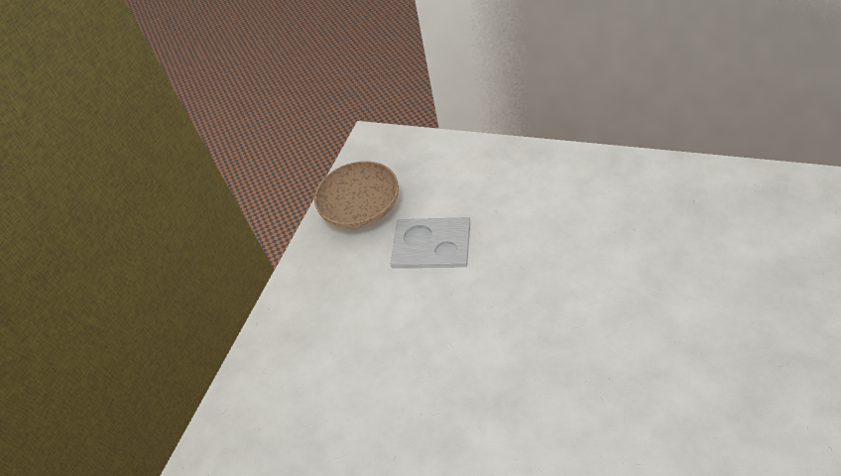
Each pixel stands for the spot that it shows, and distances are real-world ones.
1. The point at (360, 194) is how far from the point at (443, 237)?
144 millimetres
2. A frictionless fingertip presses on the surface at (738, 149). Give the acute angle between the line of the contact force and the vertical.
90°
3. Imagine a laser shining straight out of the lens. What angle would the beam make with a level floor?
49°
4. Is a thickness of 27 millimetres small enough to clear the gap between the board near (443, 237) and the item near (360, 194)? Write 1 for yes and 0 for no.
0
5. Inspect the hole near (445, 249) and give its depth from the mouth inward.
4 millimetres
